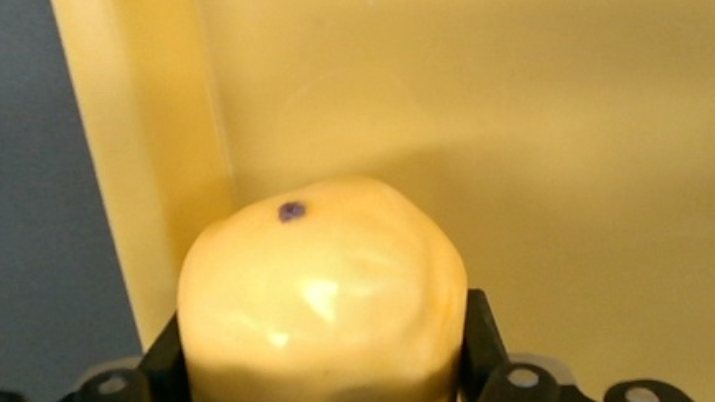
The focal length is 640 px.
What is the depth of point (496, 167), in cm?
18.1
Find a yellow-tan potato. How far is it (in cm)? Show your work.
Pixel: (322, 323)
Opposite edges: (180, 337), (462, 337)
Apparent size = 462 - 180 = 282 px
Real size ~ 5.7 cm
Depth = focal length * real size / apparent size = 640 * 5.7 / 282 = 12.9 cm
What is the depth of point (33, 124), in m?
0.185
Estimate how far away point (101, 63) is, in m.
0.148
